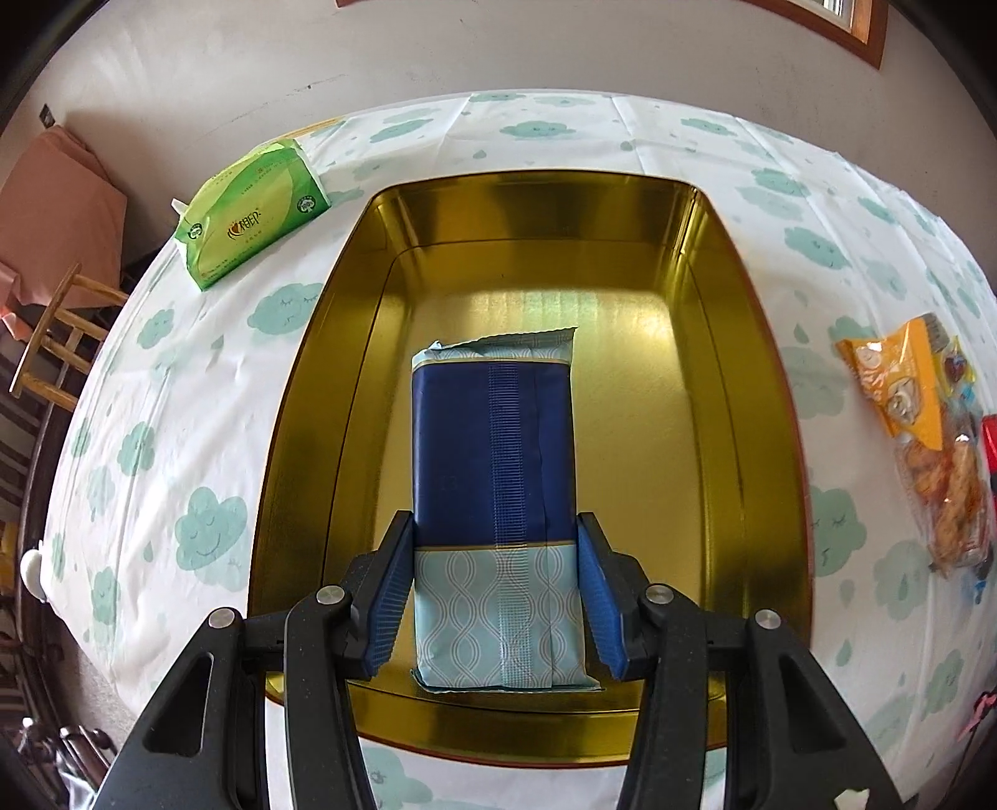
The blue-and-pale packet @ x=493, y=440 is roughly 1.9 in across.
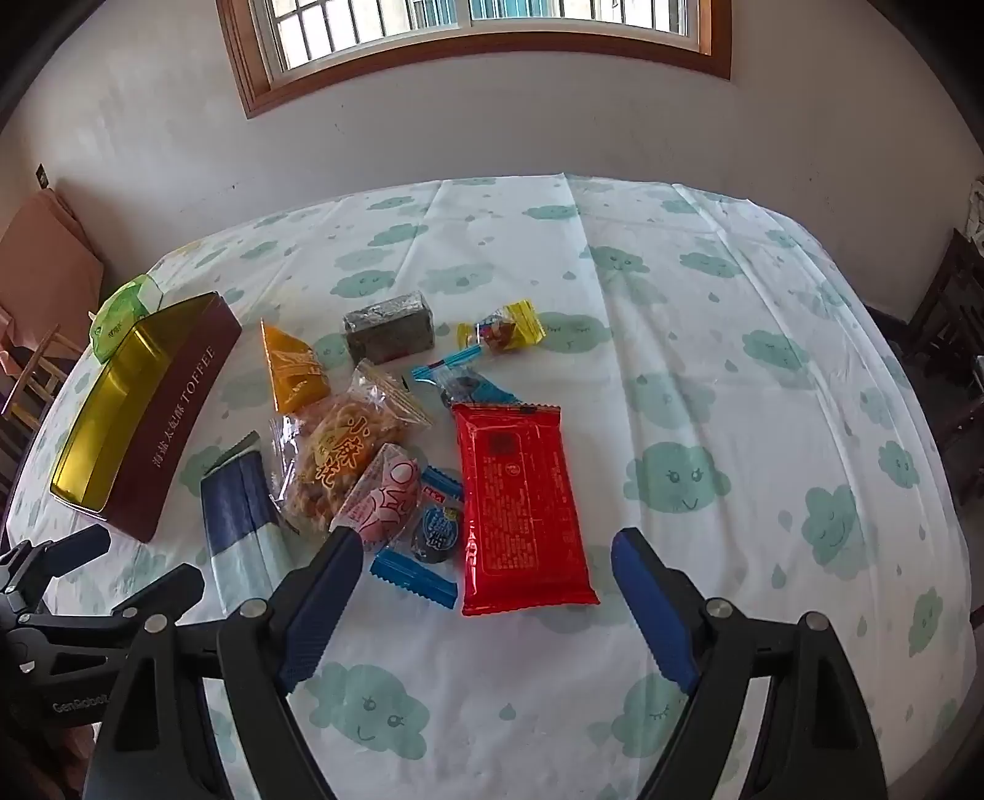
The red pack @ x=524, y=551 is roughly 2.1 in across.
